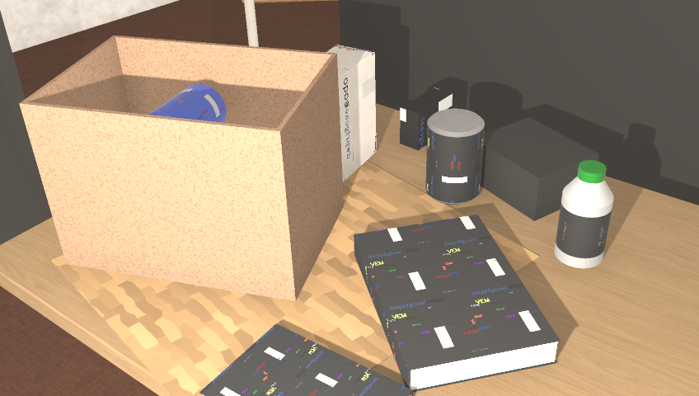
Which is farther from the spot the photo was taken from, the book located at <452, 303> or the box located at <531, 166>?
box

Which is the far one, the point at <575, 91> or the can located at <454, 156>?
point at <575, 91>

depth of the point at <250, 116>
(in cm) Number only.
100.7

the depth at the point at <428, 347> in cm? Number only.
77.8

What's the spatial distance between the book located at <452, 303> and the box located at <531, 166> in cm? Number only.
25.9

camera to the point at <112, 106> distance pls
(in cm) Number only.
101.1

